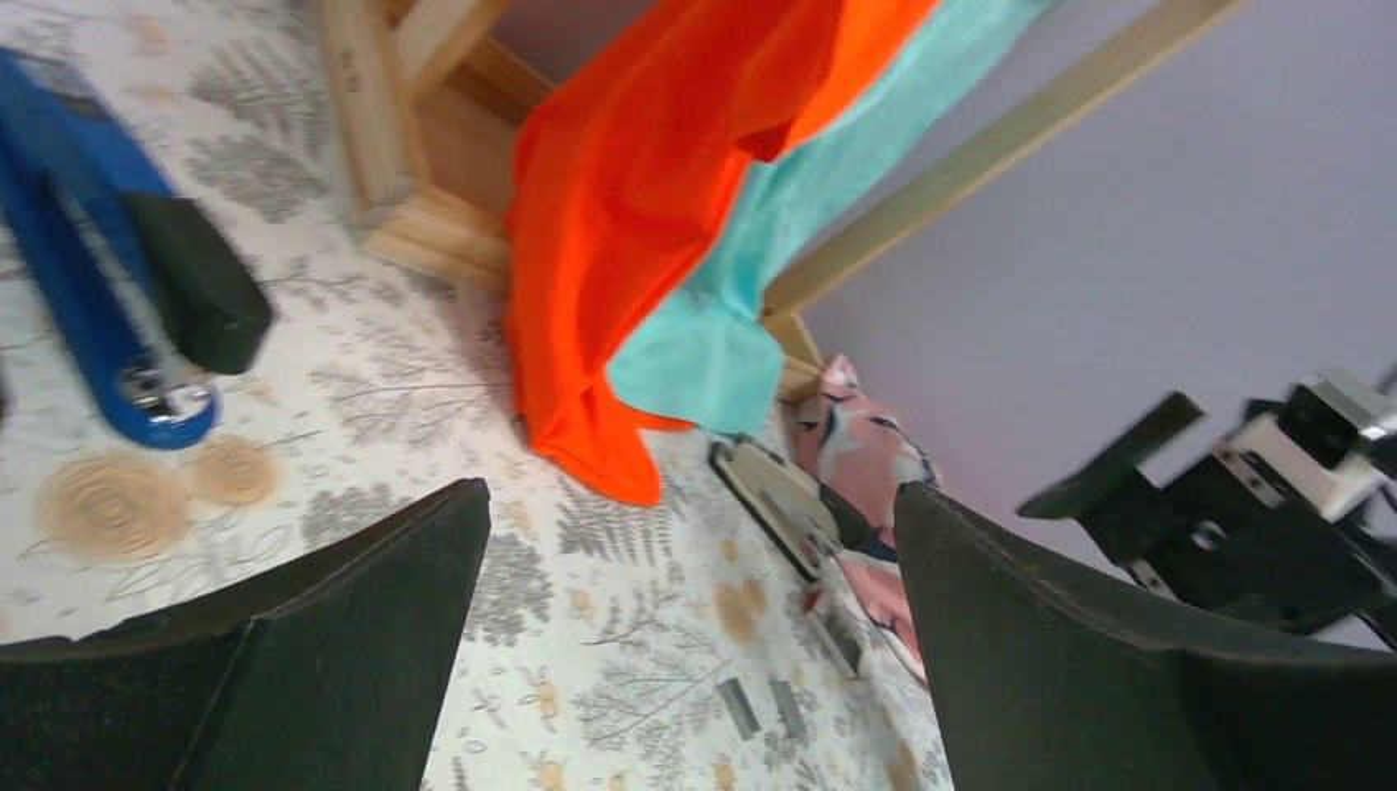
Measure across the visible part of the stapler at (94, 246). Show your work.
True size ≈ 6.2 cm
Opposite edges: (33, 279), (187, 199)
Size in the image = √((187 − 33)² + (279 − 199)²) = 174 px
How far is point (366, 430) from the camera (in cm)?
32.9
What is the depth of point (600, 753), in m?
0.341
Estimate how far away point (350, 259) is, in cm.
37.8
